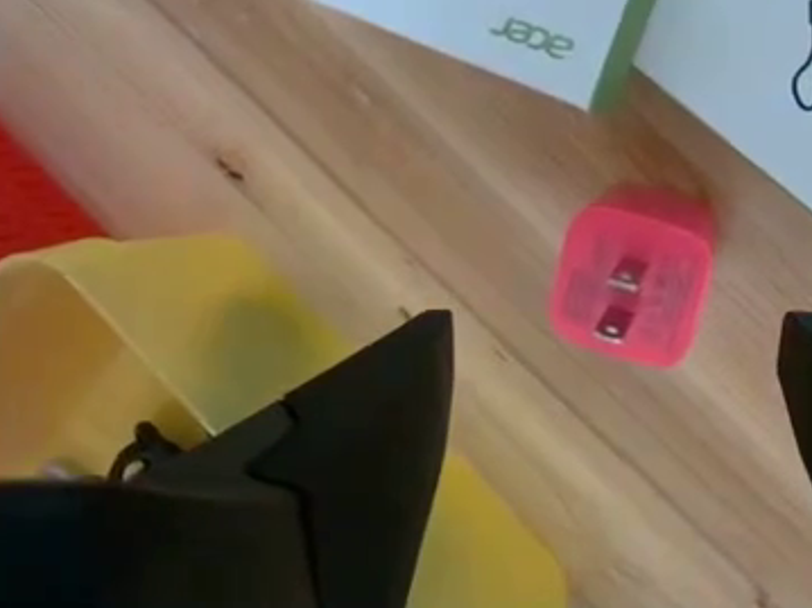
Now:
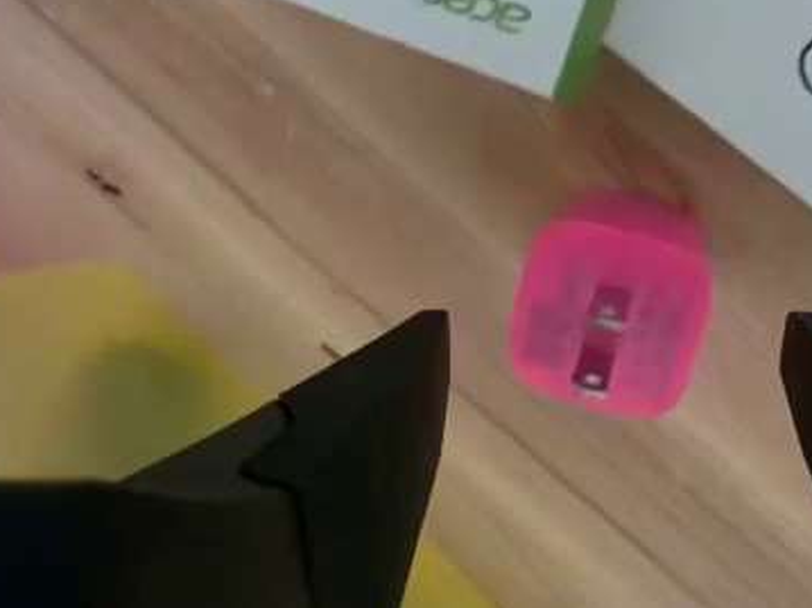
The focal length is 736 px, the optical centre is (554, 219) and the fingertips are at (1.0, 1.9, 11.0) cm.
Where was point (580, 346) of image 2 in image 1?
[605, 306]
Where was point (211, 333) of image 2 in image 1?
[310, 295]
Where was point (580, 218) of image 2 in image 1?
[609, 206]
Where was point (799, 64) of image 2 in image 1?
[792, 85]
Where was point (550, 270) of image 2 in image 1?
[584, 246]
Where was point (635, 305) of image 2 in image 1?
[650, 275]
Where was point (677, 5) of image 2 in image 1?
[693, 37]
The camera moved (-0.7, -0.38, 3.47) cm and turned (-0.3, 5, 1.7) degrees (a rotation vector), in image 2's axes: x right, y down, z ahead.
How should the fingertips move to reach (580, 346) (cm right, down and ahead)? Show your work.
Same point in image 1: (605, 306)
Lens distortion: small
Corrected for the turn = (605, 306) rotated by (0.3, -5, -1.7) degrees = (543, 301)
Shift in y = 301 − 346 = -45 px
Pixels from centre = 301 − 219 = 82 px
Depth = (focal length × move down − pixels from centre × move ahead) / shift = (736 × (-0.38) − 82 × 3.47) / (-45) = (-279.68 − 284.54) / (-45) = -564.22 / (-45) = 12.5 cm
Right of the camera = (x − centre x) × depth / focal length = (580 − 554) × 12.5 / 736 = 0.4 cm
Down from the camera = (y − centre y) × depth / focal length = (346 − 219) × 12.5 / 736 = 2.2 cm
From the fingertips = (right, down, depth) − fingertips = (0.4, 2.2, 12.5) − (1.0, 1.9, 11.0) = (-0.6, 0.3, 1.5) cm
Would closing now pinch that exact spot? maybe
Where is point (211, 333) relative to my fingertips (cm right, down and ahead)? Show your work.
Same point in image 1: (310, 295)
Lens distortion: small
Corrected for the turn = (310, 295) rotated by (0.3, -5, -1.7) degrees = (239, 302)
Shift in y = 302 − 333 = -31 px
Pixels from centre = 302 − 219 = 83 px
Depth = (focal length × move down − pixels from centre × move ahead) / shift = (736 × (-0.38) − 83 × 3.47) / (-31) = (-279.68 − 288.01) / (-31) = -567.69 / (-31) = 18.3 cm
Right of the camera = (x − centre x) × depth / focal length = (211 − 554) × 18.3 / 736 = -8.5 cm
Down from the camera = (y − centre y) × depth / focal length = (333 − 219) × 18.3 / 736 = 2.8 cm
From the fingertips = (right, down, depth) − fingertips = (-8.5, 2.8, 18.3) − (1.0, 1.9, 11.0) = (-9.5, 0.9, 7.3) cm
Would closing now pinch that exact spot? no
